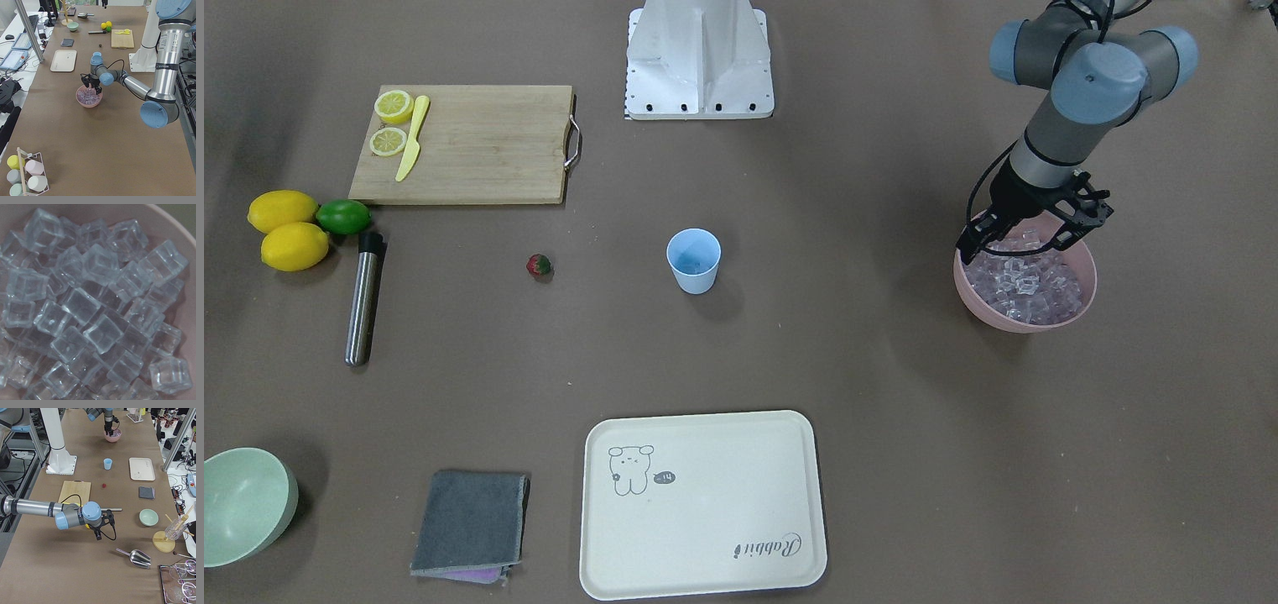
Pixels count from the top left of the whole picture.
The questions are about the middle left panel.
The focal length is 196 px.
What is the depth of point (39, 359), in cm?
17.6
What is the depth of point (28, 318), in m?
0.17
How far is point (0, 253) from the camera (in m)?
0.16
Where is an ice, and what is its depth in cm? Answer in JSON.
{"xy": [87, 313], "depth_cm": 16.7}
